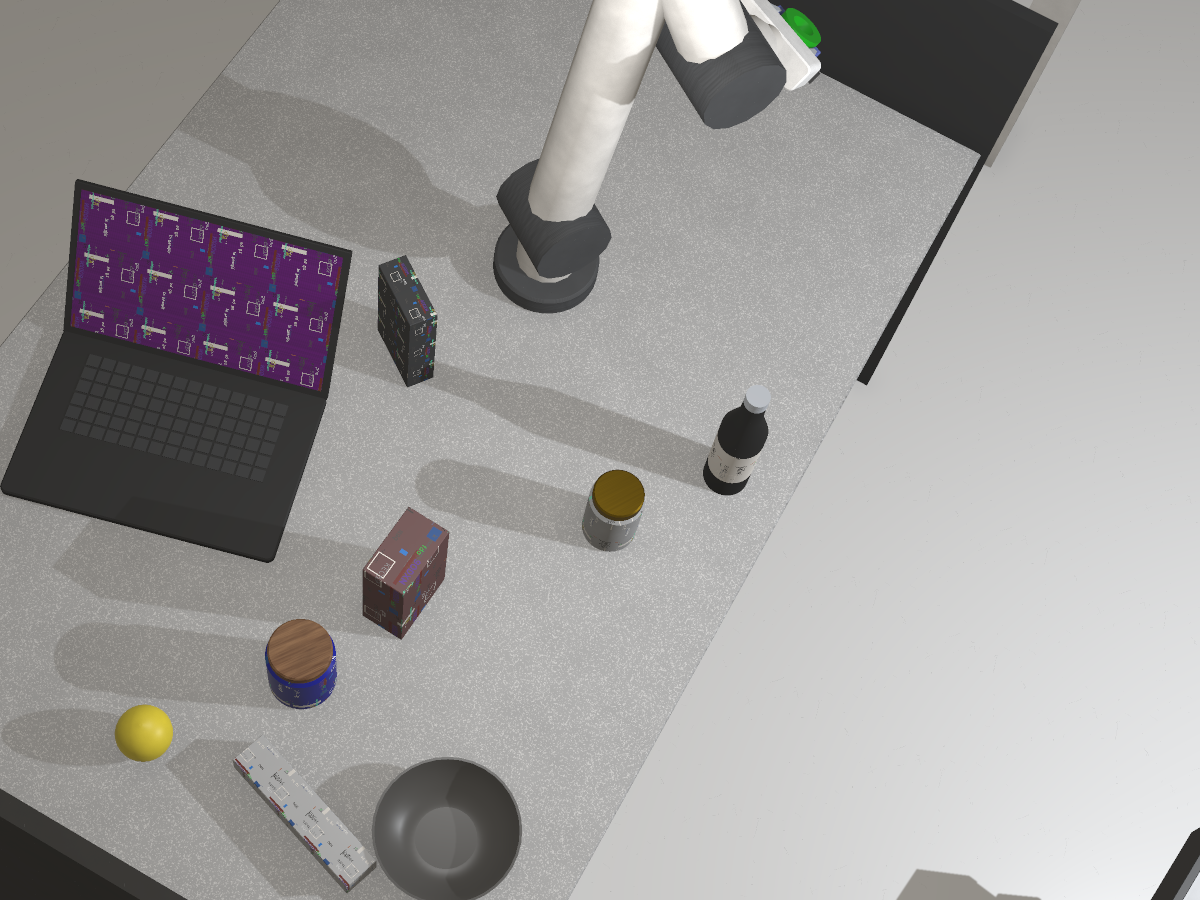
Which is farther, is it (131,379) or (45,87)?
(45,87)

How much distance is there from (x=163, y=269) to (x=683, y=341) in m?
0.686

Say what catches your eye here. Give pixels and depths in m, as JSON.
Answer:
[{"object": "laptop", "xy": [183, 373], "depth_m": 2.451}, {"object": "bottle", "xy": [738, 444], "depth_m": 2.347}]

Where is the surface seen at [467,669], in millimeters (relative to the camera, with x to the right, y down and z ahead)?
(-162, 269, 2341)

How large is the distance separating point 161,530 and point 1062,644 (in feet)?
5.278

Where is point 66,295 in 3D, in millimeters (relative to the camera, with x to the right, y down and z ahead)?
(-679, -197, 2430)

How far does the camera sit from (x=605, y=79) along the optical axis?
7.105 feet

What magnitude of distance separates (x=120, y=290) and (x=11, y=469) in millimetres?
262

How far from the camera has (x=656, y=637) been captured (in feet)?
7.825

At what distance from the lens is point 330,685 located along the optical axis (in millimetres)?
2271

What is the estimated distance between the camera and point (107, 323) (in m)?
2.443

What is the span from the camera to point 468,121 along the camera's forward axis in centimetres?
267.5

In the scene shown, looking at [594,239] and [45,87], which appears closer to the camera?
[594,239]

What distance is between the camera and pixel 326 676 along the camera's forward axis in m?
2.225

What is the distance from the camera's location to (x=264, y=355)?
2436 millimetres

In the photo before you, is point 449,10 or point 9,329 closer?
point 449,10

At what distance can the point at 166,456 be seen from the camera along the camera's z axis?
2.400 meters

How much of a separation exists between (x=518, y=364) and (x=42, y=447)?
2.016 feet
